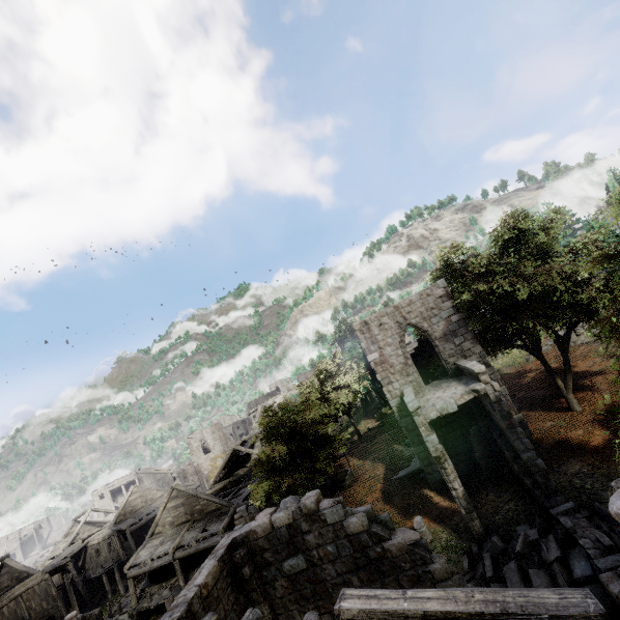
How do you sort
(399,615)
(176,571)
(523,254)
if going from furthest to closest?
(176,571), (523,254), (399,615)

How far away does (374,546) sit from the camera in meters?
8.95

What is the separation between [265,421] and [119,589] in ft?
99.2

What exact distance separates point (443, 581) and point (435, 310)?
13532mm

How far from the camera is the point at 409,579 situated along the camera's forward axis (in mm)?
8675

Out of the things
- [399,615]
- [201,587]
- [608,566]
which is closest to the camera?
[399,615]

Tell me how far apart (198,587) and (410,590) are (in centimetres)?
510

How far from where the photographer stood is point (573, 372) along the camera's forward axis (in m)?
22.3

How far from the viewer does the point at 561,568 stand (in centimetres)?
985

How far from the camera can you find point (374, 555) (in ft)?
29.3

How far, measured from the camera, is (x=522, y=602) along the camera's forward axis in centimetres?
532

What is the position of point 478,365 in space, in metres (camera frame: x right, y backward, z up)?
(7.44, -14.48, -2.49)

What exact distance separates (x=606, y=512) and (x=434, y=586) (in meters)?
7.97

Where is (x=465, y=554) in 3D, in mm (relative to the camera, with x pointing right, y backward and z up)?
(6418, -13413, -10140)

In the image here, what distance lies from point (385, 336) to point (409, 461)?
9.41 metres

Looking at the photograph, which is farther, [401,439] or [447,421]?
[401,439]

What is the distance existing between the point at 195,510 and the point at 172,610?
21073 millimetres

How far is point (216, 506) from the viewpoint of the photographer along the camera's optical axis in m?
25.1

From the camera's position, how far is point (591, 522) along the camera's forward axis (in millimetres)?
11362

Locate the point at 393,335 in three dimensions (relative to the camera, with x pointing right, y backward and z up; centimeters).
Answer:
(503, -1983, -159)

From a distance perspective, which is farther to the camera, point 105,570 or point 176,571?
point 105,570

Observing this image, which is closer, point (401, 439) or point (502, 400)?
point (502, 400)

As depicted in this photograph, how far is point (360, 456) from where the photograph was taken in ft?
89.4
